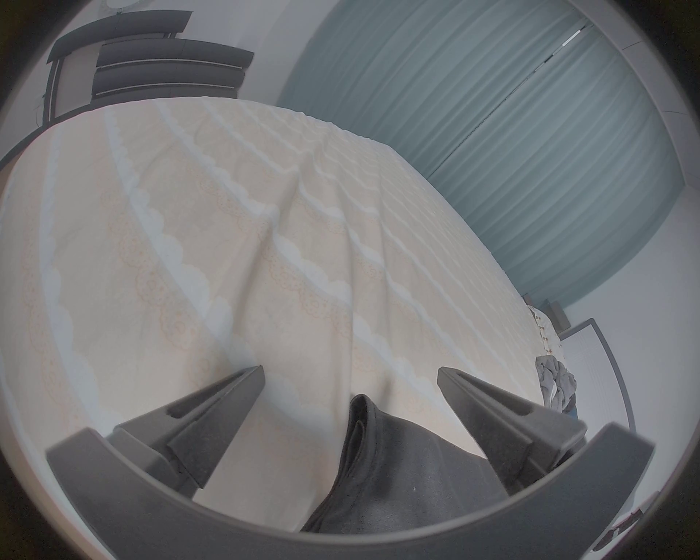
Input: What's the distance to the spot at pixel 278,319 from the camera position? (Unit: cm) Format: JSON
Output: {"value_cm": 10.8}
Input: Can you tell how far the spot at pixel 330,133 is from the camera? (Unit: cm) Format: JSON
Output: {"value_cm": 41.5}
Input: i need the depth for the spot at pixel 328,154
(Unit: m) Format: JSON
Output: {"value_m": 0.307}
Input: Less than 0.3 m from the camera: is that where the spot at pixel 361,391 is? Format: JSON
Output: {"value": true}
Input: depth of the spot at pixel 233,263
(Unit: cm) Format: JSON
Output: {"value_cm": 10.5}
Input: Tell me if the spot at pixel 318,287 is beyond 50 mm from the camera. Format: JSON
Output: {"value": true}
